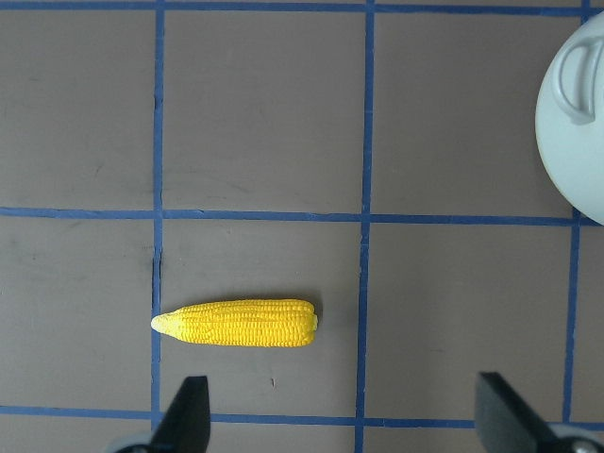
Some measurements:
Q: With respect to the corn at (235, 323), does a rightward slide of the gripper in the camera image move it away from it or toward it?
(1) away from it
(2) toward it
A: 1
Q: From the viewpoint of someone looking back toward the camera, is the pot at (575, 142) on their right or left?
(1) right
(2) left
A: 2
Q: Would the left arm have the shorter reach to the pot at (575, 142), if arms stood at the photo's left and right edges?
(1) yes
(2) no
A: 2
